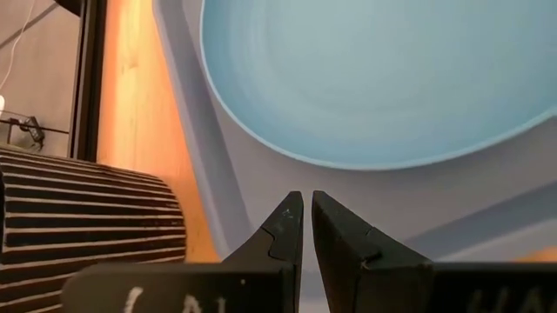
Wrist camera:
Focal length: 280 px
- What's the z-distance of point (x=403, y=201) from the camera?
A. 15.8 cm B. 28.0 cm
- A.
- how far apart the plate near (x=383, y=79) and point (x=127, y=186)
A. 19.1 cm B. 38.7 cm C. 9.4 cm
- A.
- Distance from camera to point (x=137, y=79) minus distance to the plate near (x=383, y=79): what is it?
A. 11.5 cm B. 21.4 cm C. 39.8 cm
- A.
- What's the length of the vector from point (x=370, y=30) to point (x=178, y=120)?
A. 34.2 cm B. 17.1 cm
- B.
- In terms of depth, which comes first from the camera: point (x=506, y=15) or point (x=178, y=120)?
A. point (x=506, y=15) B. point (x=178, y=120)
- A.
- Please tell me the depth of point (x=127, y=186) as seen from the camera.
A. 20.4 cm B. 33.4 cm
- A.
